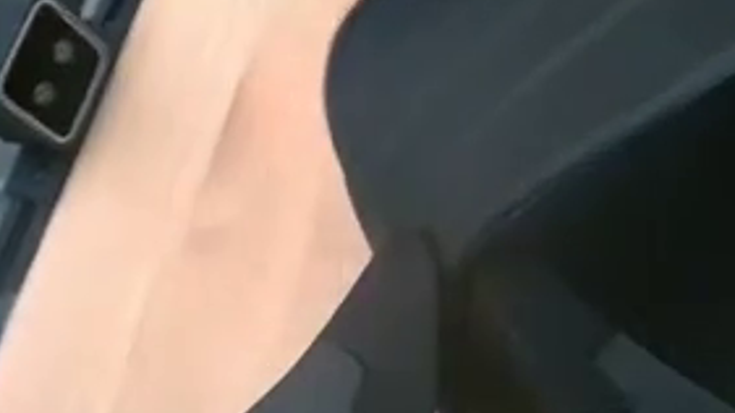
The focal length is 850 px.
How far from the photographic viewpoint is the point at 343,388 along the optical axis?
67 mm

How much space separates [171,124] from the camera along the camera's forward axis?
1.073 ft

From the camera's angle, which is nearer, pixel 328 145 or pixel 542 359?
pixel 542 359

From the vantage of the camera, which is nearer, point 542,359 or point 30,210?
point 542,359

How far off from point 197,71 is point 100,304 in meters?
0.096

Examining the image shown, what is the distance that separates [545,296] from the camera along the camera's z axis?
0.085 m

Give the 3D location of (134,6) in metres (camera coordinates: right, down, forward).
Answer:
(-0.099, -0.085, 0.353)

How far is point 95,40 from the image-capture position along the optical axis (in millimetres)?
331

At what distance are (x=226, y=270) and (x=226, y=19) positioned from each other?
108mm

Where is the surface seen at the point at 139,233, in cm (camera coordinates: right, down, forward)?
(-8.3, 0.9, 31.2)

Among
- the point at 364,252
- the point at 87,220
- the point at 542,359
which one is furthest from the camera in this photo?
the point at 87,220

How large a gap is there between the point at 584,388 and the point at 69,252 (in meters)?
0.279

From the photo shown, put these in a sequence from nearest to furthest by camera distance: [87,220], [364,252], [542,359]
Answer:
[542,359], [364,252], [87,220]

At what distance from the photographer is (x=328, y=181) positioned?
0.301 m

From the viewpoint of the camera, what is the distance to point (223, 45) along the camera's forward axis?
335 mm

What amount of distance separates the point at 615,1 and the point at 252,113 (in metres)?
0.217

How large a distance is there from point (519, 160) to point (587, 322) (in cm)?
3.1

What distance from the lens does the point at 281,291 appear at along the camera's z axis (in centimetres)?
28.9

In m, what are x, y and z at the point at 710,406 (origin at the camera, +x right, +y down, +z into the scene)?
(0.026, 0.015, 0.065)

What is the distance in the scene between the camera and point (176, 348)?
291 mm

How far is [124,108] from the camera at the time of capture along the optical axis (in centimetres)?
33.6

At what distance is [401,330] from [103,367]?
24.1 cm
